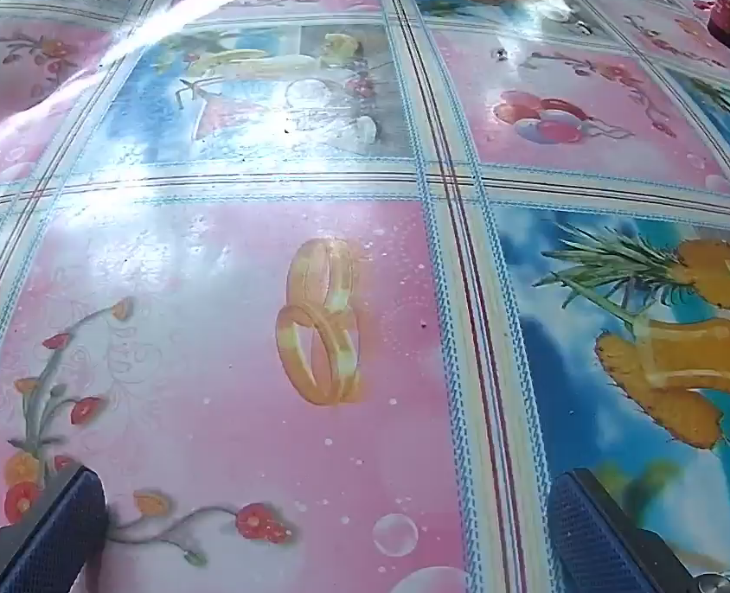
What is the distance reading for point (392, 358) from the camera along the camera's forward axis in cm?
13.4

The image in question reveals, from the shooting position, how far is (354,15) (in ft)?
0.880

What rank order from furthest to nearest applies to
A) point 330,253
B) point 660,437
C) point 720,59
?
point 720,59 > point 330,253 > point 660,437

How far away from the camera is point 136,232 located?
0.513 ft

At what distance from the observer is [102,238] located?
0.155 metres

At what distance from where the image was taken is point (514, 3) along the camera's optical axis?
0.308 metres

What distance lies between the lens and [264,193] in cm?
16.9

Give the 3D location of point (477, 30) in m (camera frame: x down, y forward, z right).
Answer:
(-0.149, 0.268, 0.065)

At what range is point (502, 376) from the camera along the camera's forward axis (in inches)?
5.23

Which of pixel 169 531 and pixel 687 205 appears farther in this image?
pixel 687 205

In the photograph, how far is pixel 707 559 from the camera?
0.336ft

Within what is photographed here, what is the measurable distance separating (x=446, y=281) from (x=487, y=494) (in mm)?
62

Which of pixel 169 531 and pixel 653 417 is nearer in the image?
pixel 169 531

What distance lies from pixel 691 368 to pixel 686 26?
14.81 inches

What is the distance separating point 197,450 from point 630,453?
0.107m

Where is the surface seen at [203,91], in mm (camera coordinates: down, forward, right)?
(-90, 211, -68)

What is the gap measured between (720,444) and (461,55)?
0.206m

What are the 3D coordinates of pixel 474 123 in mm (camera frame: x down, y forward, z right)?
(-69, 202, 44)

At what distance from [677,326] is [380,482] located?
107 mm

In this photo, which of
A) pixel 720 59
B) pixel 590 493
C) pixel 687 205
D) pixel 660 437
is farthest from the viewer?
pixel 720 59

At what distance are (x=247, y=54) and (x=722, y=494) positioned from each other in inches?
10.08

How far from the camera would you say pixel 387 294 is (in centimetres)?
14.7

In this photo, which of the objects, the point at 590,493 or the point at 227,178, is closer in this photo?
the point at 590,493
